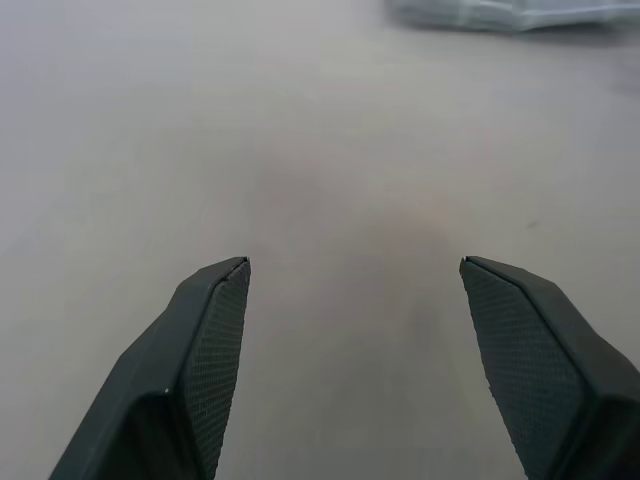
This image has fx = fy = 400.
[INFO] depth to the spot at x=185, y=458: 0.061 m
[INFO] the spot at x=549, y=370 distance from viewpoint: 0.065 m
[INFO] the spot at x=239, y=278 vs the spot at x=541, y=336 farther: the spot at x=239, y=278
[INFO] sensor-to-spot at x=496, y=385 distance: 0.079 m
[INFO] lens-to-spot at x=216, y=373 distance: 0.070 m
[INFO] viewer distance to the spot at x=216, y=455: 0.068 m
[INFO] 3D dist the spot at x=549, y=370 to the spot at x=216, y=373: 0.057 m
